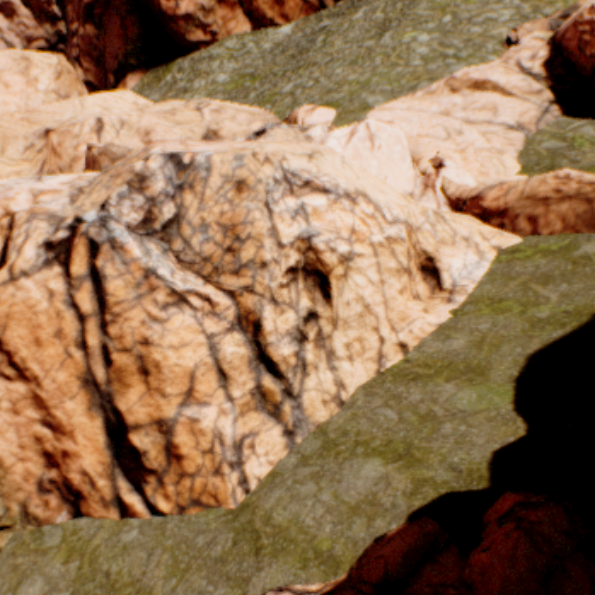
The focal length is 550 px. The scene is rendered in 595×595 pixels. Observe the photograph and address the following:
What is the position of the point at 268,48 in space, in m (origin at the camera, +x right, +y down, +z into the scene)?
(-2.54, -19.82, 47.39)

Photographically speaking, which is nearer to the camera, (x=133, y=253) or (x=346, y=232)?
(x=133, y=253)

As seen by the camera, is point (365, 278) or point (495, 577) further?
point (365, 278)

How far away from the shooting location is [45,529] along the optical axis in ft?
46.9

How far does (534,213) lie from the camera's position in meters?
19.2

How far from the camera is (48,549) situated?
44.6ft

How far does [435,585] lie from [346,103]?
27.9 meters

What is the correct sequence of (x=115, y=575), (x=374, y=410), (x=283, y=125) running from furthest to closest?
(x=283, y=125) → (x=374, y=410) → (x=115, y=575)

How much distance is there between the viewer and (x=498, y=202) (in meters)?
20.1

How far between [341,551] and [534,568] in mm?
3762

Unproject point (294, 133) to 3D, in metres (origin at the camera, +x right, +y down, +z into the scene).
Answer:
(-0.21, -6.20, 22.33)

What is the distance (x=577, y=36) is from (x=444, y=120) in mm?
6681

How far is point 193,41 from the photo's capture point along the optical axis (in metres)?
51.2

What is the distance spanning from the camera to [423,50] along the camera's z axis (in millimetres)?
34766

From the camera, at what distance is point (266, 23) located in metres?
50.5

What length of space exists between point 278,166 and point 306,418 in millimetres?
6832

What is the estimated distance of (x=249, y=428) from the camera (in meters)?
13.5

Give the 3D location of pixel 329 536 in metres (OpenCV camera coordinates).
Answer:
(0.68, 5.12, 11.12)

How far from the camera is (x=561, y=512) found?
9.33 meters

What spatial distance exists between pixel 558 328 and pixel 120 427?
11702mm

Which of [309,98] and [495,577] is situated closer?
[495,577]

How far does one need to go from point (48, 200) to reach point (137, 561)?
35.0 ft

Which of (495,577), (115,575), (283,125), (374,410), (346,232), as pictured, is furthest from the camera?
(283,125)
